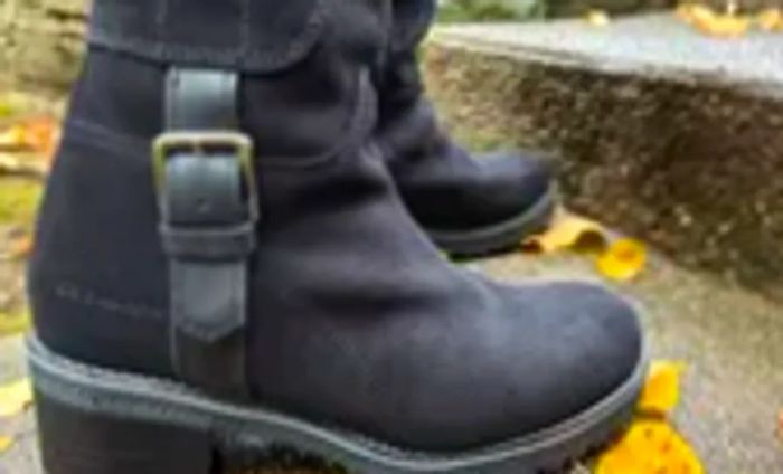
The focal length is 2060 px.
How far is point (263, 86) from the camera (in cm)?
89.4
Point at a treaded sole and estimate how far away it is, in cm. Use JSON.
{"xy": [498, 230], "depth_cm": 123.6}
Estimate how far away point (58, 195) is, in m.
0.932
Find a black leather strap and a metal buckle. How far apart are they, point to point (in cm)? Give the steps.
Black leather strap: pixel (207, 228), depth: about 89.5 cm
Metal buckle: pixel (207, 151), depth: about 89.0 cm
Difference across the image: about 3.3 cm
Depth difference = 89.5 - 89.0 = 0.5 cm
Distance = sqrt(difference across the image^2 + depth difference^2) = sqrt(3.3^2 + 0.5^2) = 3.3 cm
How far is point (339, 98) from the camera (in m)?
0.909
